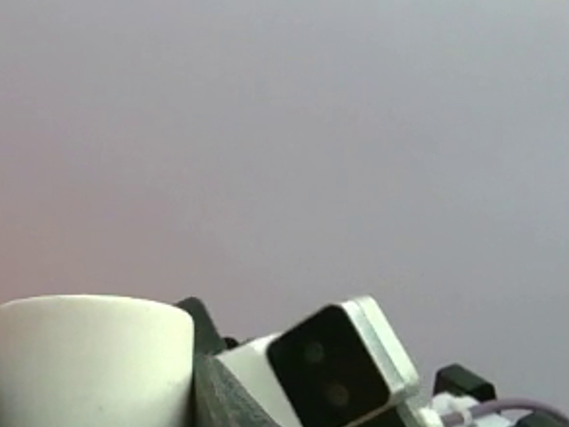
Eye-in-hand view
Q: What's the camera depth reading for point (313, 165)? (in cm) Return JSON.
A: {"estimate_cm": 88.4}
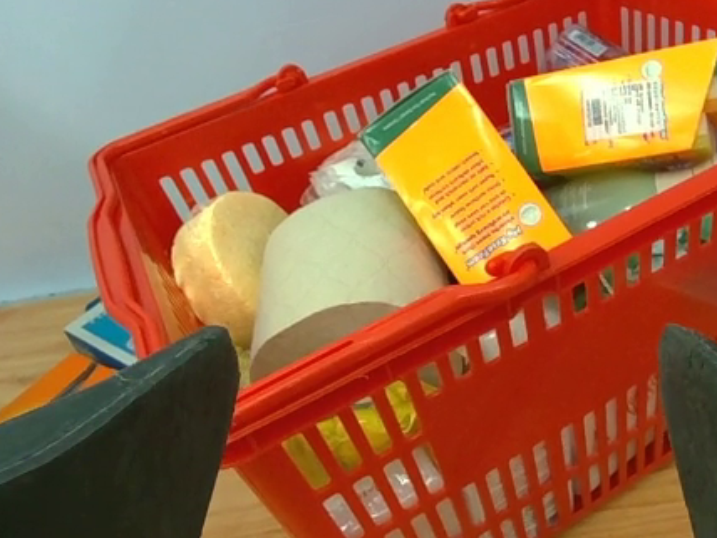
Q: What's the camera depth reading for point (228, 386)? (in cm) Return JSON.
A: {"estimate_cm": 14.9}
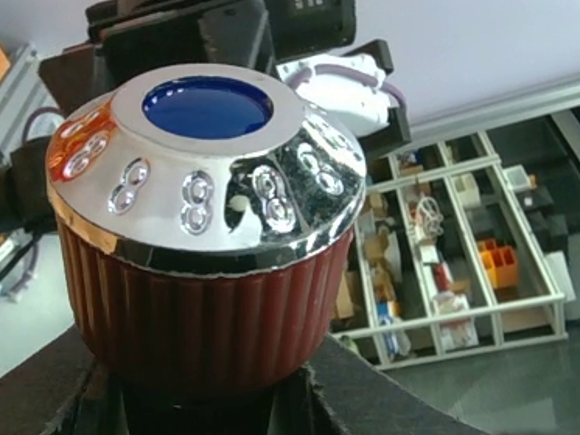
Q: What's the camera depth reading for point (262, 275)? (in cm) Return JSON.
A: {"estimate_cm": 6.8}
